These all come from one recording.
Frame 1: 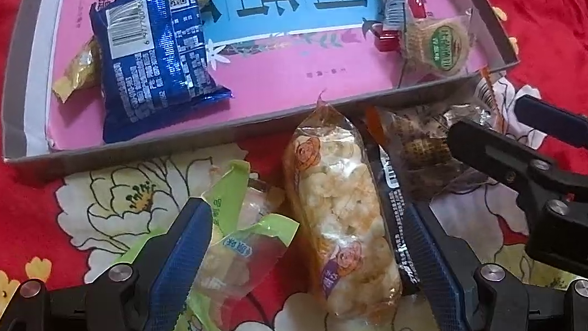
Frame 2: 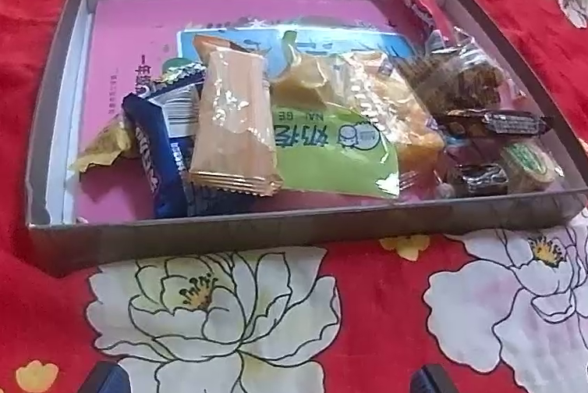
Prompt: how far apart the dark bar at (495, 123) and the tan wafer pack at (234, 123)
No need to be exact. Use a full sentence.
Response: The segment joining the dark bar at (495, 123) and the tan wafer pack at (234, 123) has a length of 14 centimeters.

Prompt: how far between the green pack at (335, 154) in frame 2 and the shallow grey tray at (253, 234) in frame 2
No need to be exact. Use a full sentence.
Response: A string stretched from the green pack at (335, 154) in frame 2 to the shallow grey tray at (253, 234) in frame 2 would measure 5 centimeters.

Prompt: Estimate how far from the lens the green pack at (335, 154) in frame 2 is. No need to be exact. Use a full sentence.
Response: The camera sees the green pack at (335, 154) in frame 2 at a depth of 21 centimeters.

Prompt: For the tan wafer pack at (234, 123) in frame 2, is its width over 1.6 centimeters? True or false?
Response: true

